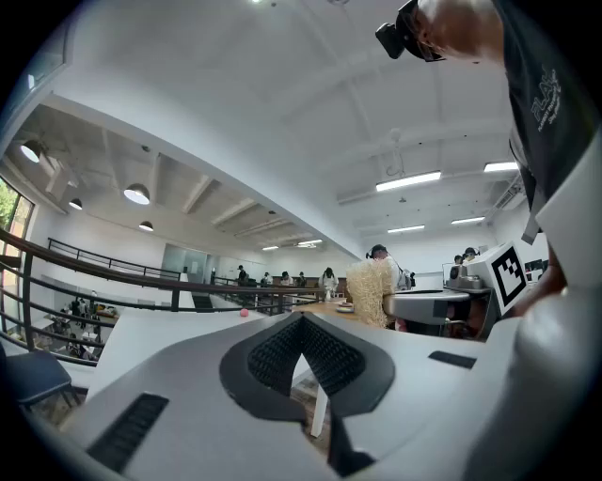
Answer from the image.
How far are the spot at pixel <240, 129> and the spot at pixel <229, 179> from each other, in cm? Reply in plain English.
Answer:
The Euclidean distance from the spot at pixel <240, 129> to the spot at pixel <229, 179> measures 85.5 cm.
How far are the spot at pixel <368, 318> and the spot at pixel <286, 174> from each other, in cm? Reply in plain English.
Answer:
The Euclidean distance from the spot at pixel <368, 318> to the spot at pixel <286, 174> measures 252.4 cm.
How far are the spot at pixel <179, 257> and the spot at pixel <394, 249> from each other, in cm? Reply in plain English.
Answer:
The Euclidean distance from the spot at pixel <179, 257> to the spot at pixel <394, 249> measures 923.8 cm.
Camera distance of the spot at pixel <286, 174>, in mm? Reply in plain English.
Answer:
Looking through the camera, the spot at pixel <286, 174> is about 2296 mm away.
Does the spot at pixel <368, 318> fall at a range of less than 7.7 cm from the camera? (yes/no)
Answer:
No
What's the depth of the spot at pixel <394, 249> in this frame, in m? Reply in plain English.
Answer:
Looking through the camera, the spot at pixel <394, 249> is about 5.200 m away.
